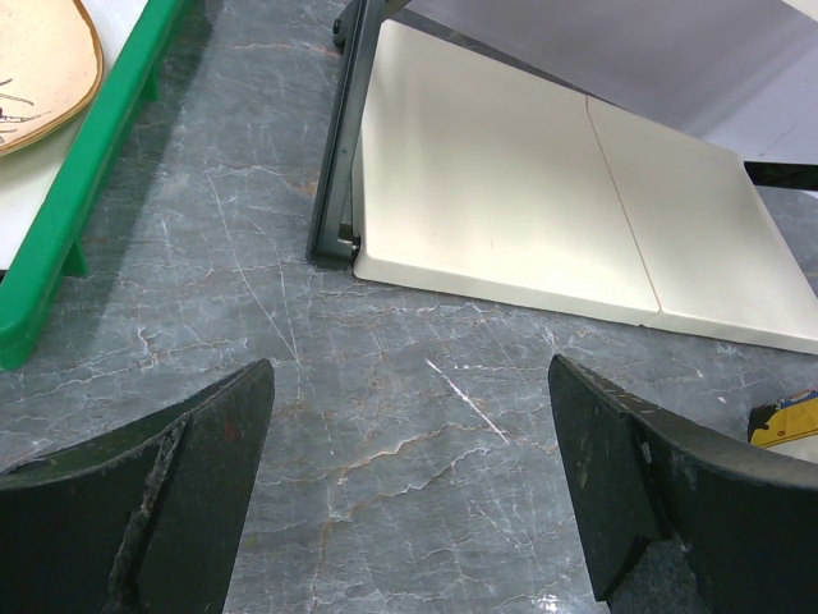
Q1. Looking down the gripper's axis, how far ahead of the tips is the green tray at (49,255)?
A1. 5.1 cm

Q2. Compute the lateral displacement of the green tray at (49,255) from the center of the fingertips.
A2. left by 13.3 cm

